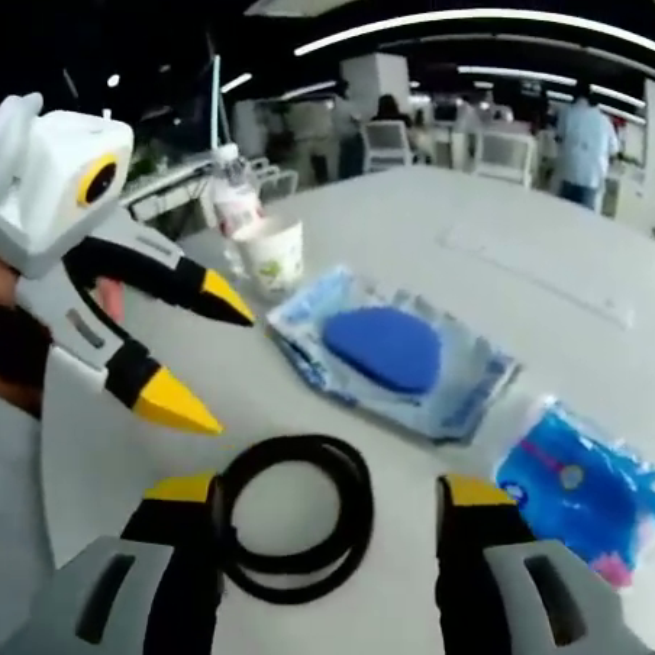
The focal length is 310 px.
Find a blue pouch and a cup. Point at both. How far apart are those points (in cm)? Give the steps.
Blue pouch: at (573, 476), depth ≈ 12.9 cm
Cup: at (270, 244), depth ≈ 28.8 cm
Gap across the image ≈ 27.2 cm
Depth gap = 28.8 − 12.9 = 15.9 cm
Distance = √(gap across the image² + depth gap²) = √(27.2² + 15.9²) = 31.5 cm
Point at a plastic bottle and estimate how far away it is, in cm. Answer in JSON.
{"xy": [238, 206], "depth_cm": 32.7}
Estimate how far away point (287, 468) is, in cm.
18.8
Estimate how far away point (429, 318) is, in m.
0.265
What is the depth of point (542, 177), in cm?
190.3
